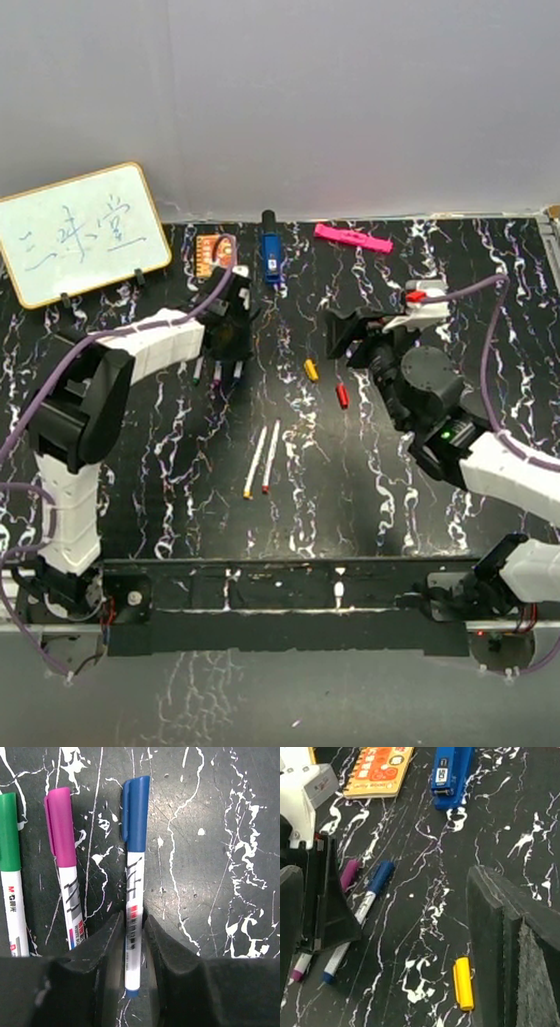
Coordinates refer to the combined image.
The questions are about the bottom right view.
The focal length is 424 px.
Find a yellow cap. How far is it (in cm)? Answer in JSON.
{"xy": [464, 983], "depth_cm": 35.1}
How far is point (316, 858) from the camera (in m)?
0.342
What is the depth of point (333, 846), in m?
0.363
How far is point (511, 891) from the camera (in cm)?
11.4
